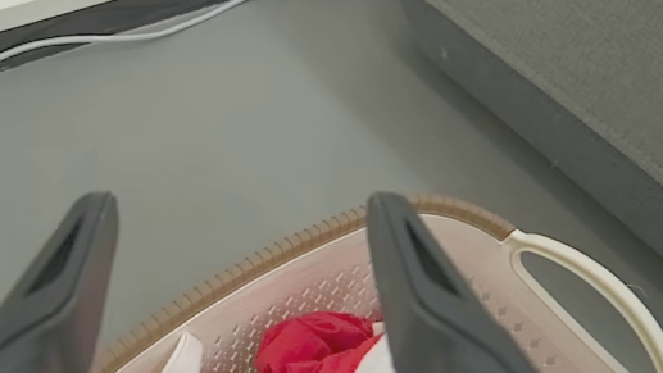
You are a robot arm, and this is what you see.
> In the actual world, the surface at (517, 309) is how far from the surface at (363, 356), in mm?
119 mm
> In the actual world, the surface at (454, 49) is how far from the surface at (273, 368), in mm?
335 mm
> In the actual world, the surface at (226, 46) is how far from the surface at (354, 119), in mm?
132 mm
> Range to the surface at (517, 309), in mm?
355 mm
> please estimate depth for the surface at (363, 356)
(Unit: mm)
272 mm
> Hey, which is nearer the camera, the surface at (273, 368) or the surface at (454, 49)?
the surface at (273, 368)
